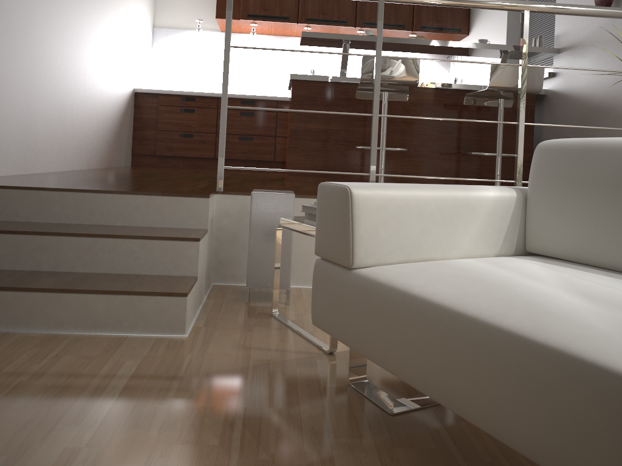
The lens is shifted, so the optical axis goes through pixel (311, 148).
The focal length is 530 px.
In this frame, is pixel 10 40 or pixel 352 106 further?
pixel 352 106

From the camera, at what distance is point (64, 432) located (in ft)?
3.90

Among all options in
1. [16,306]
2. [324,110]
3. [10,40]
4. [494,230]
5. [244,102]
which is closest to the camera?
[494,230]

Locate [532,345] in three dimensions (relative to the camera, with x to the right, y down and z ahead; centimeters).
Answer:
(35, 31, 83)

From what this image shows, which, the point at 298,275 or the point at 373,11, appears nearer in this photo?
the point at 298,275

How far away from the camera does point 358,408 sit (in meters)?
1.38

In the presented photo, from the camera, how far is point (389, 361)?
113cm

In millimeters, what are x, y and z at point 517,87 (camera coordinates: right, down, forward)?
(1321, -387, 3408)

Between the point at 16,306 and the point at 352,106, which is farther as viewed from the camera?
the point at 352,106

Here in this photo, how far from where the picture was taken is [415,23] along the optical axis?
18.7 feet

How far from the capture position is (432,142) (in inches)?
156

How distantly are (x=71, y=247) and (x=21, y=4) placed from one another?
1702mm

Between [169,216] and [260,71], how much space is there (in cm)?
406

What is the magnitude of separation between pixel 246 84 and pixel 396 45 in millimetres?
2694

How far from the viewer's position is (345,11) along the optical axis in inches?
222

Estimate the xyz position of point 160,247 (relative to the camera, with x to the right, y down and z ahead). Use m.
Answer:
(-0.59, 0.39, 2.08)

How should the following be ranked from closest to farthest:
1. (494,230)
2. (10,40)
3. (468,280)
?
(468,280) → (494,230) → (10,40)

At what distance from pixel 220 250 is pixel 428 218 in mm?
1435

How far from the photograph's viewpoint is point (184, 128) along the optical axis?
5.52 metres

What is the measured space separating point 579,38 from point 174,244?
3.03 metres

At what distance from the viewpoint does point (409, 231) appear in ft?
4.50

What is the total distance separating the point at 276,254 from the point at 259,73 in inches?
169

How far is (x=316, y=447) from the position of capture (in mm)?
1179
